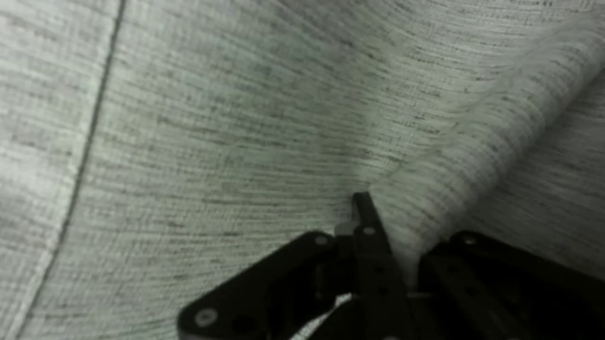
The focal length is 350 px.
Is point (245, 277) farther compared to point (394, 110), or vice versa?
point (394, 110)

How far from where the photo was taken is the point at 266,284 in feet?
0.320

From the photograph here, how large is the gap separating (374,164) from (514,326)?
9.9cm

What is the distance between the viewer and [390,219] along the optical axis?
0.136 meters

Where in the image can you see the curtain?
(212, 142)

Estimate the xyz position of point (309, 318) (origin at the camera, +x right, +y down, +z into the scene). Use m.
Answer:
(0.002, 0.049, 0.116)

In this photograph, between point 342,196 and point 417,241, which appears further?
point 342,196

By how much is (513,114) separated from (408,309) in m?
0.100

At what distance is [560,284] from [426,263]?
3.7 cm

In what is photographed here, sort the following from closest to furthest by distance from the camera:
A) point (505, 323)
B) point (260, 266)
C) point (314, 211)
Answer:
1. point (505, 323)
2. point (260, 266)
3. point (314, 211)

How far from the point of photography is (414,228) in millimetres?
126

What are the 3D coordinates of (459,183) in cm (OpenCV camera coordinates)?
(6.0, 0.5, 13.4)

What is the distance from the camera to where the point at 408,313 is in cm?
7.9

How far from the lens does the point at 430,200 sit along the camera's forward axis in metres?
0.132

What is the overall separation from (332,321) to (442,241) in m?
0.059

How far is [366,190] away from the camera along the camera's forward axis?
164mm

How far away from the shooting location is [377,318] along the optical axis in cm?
7.7

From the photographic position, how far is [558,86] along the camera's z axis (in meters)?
0.140
